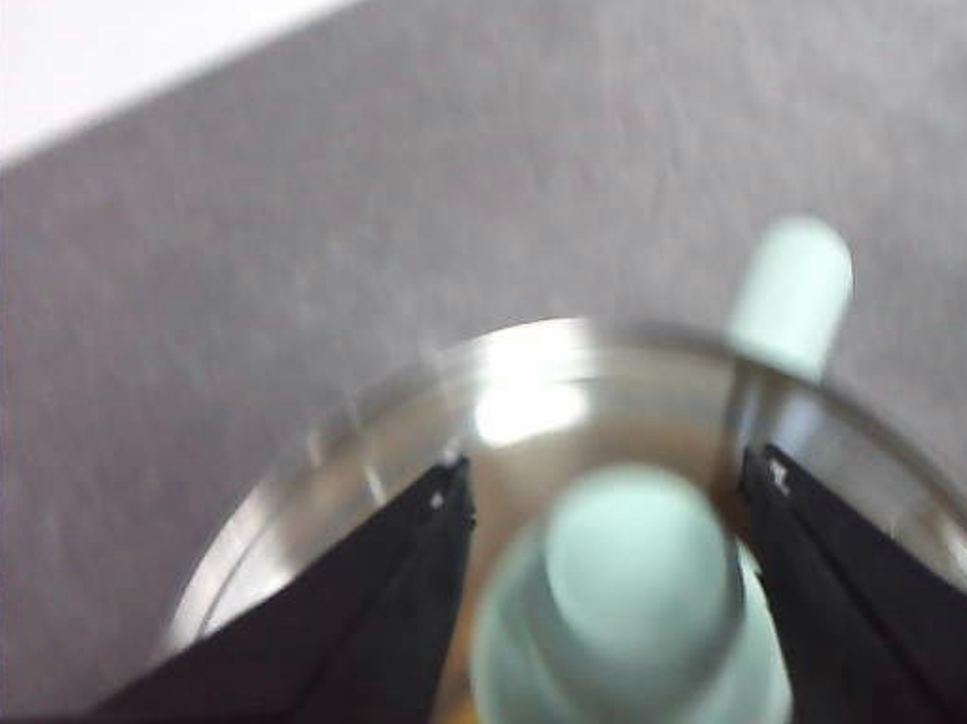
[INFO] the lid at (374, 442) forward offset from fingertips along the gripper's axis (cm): 6
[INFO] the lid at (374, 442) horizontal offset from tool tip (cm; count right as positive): -5
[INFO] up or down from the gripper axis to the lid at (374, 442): down
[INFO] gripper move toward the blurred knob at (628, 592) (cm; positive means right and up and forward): (0, -1, -1)
